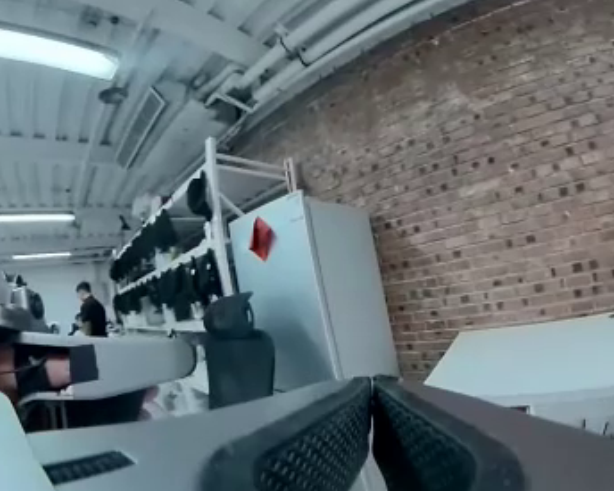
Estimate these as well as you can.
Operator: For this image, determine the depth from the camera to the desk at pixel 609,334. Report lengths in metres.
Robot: Approx. 0.550 m.
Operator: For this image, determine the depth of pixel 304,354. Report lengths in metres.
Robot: Approx. 1.089 m.
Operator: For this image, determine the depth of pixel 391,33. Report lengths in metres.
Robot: Approx. 1.351 m.
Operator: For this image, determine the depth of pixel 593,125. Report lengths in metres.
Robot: Approx. 0.700 m.
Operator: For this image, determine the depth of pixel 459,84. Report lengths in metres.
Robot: Approx. 1.121 m.
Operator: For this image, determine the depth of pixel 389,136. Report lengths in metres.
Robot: Approx. 1.413 m.
